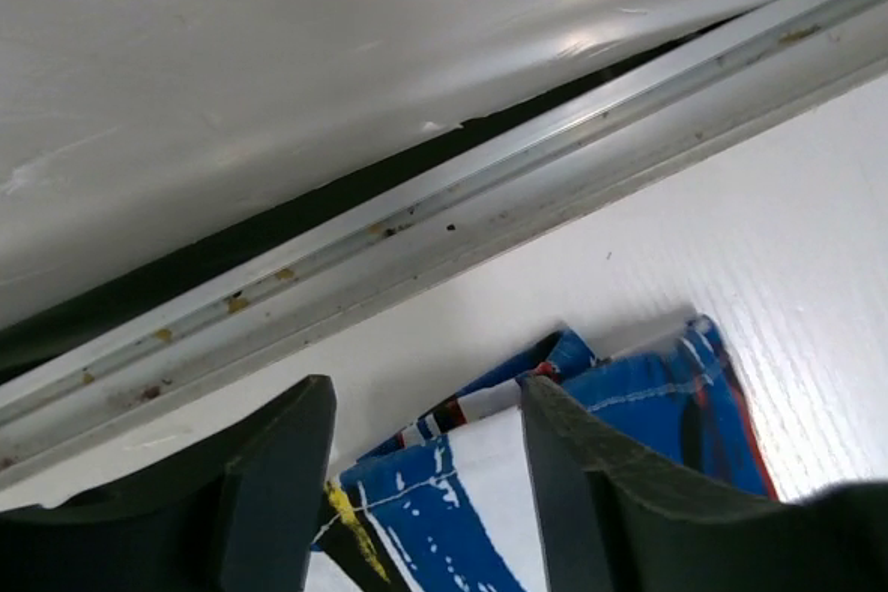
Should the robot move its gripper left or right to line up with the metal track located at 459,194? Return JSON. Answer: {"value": "right"}
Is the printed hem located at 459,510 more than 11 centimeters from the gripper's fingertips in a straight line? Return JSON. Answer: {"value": false}
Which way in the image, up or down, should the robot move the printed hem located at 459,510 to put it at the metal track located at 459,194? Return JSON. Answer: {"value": "up"}
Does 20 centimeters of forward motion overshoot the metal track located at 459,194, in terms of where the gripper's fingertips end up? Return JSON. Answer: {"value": true}
